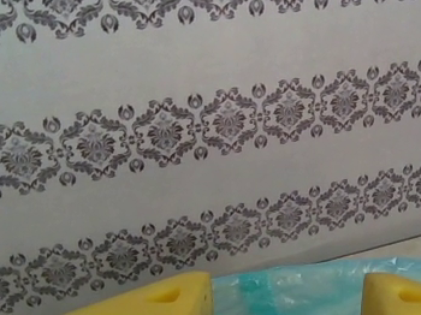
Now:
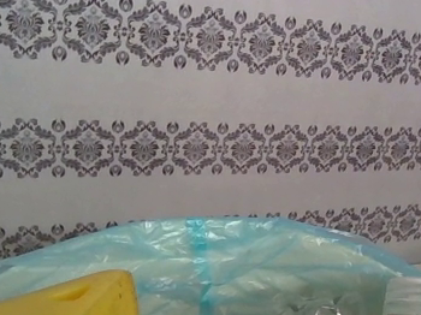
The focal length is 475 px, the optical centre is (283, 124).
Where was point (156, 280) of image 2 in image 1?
out of view
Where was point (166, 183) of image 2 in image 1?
[202, 169]
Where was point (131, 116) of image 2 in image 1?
[140, 96]
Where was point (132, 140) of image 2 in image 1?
[148, 125]
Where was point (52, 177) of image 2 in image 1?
[61, 187]
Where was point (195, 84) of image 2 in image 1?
[212, 41]
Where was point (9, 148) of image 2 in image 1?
out of view
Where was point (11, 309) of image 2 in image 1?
on the gripper
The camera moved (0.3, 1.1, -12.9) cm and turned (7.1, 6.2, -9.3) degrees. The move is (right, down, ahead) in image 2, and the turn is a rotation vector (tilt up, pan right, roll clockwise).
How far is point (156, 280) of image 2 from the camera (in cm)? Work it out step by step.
Same point in image 1: out of view, so can't triangulate
Depth by eye ~ 27.3 cm
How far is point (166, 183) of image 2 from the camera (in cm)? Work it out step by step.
Same point in image 1: (202, 169)
Lens distortion: small
With the camera's turn undone = (202, 169) rotated by (-7.1, -6.2, 9.3) degrees = (135, 212)
Disparity in x = 135 - 166 = -31 px
Pixels from centre = 135 - 283 = -148 px
Depth = (focal length * move right - pixels from centre * move ahead) / disparity = (475 * 0.3 - (-148) * (-12.9)) / (-31) = (142.5 - 1909.2) / (-31) = -1766.7 / (-31) = 57.0 cm
